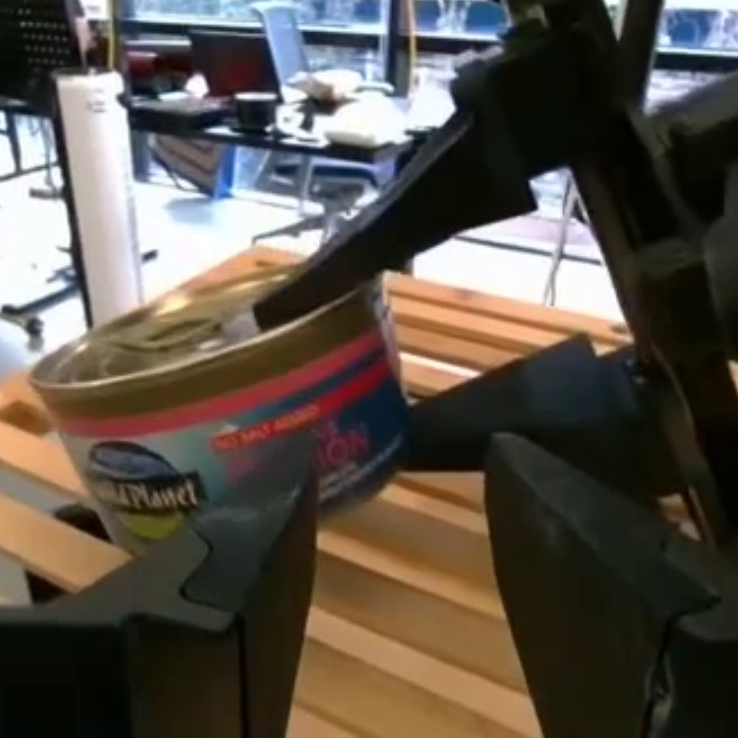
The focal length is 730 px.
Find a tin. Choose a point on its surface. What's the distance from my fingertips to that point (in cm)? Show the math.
Where the fingertips would meet: pixel (402, 467), depth ≈ 11.0 cm
Tin: pixel (190, 399), depth ≈ 15.4 cm
Ahead = object depth - fingertip depth = 15.4 - 11.0 = 4.4 cm
Right of the fingertips ≈ -4.1 cm
Down from the fingertips ≈ -0.7 cm
Distance = sqrt(ahead^2 + right^2 + down^2) = sqrt(4.4^2 + (-4.1)^2 + (-0.7)^2) = 6.1 cm
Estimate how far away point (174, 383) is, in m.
0.154
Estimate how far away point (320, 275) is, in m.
0.166
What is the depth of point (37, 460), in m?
0.230
